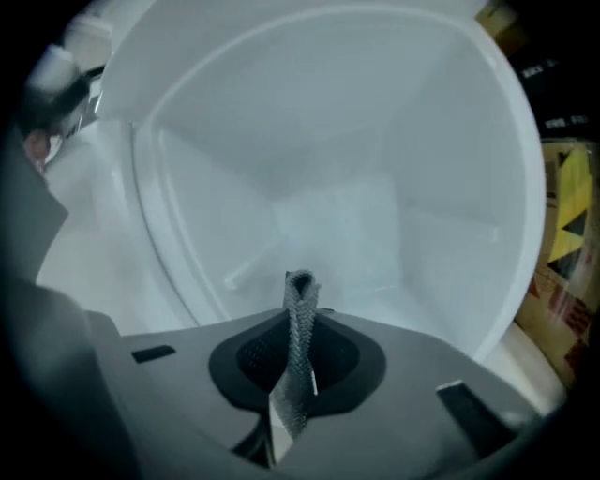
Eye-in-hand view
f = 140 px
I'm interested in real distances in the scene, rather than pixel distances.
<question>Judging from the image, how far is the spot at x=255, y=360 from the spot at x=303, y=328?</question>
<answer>The distance is about 3.8 cm.</answer>
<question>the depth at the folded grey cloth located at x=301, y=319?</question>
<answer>8.8 cm or so.</answer>
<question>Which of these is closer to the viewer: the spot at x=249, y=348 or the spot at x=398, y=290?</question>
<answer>It looks like the spot at x=249, y=348 is nearer.</answer>
